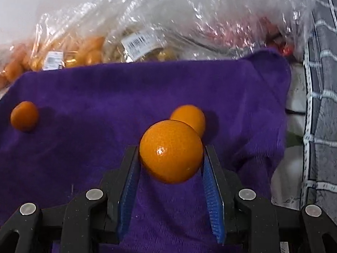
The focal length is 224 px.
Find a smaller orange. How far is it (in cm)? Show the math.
Pixel: (171, 151)
Opposite edges: (148, 128), (194, 174)
Apparent size = √((194 - 148)² + (174 - 128)²) = 65 px
Actual size ≈ 3.3 cm
Depth = focal length · actual size / apparent size = 224 · 3.3 / 65 = 11.4 cm
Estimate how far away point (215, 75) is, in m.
0.22
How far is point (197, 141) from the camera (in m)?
0.11
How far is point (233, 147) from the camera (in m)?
0.17
